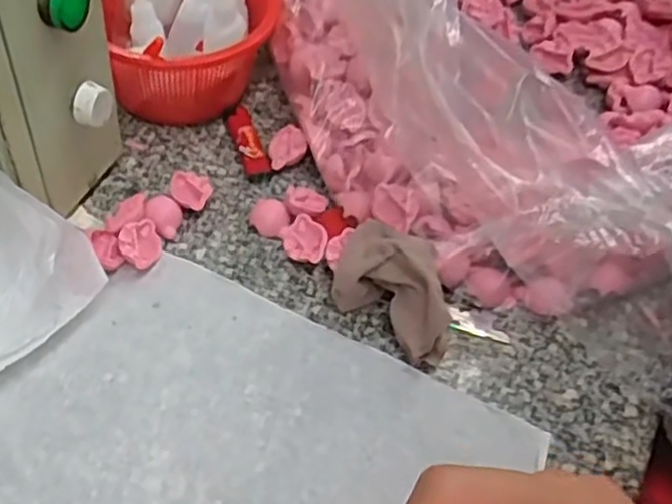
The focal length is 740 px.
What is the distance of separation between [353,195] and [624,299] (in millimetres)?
191

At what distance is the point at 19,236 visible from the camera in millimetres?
434

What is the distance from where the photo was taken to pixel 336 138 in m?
0.554

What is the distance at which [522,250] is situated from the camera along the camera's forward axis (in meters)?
0.488

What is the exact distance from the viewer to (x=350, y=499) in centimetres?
39.4

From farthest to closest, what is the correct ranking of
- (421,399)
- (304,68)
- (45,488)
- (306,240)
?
(304,68) → (306,240) → (421,399) → (45,488)

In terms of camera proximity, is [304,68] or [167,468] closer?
[167,468]

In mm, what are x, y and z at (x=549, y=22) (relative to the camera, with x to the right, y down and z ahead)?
(172, -183, 700)

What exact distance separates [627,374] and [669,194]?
0.114 meters

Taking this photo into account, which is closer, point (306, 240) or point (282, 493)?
point (282, 493)

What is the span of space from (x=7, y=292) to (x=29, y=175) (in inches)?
2.82

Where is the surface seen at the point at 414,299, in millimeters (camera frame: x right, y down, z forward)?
(45, 31, 458)

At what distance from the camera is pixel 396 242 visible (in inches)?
18.51

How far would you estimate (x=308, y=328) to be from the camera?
1.543ft

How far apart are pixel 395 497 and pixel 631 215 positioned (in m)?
0.214

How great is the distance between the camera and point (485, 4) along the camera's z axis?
0.686 m

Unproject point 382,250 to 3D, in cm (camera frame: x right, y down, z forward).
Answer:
(2.6, 0.2, 46.4)

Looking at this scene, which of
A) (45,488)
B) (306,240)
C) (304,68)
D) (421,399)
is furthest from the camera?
(304,68)

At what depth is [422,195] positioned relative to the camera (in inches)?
20.03

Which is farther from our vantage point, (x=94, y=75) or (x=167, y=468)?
(x=94, y=75)

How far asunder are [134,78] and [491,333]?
11.96 inches

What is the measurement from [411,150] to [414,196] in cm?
2.9

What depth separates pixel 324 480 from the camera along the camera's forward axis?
400 mm
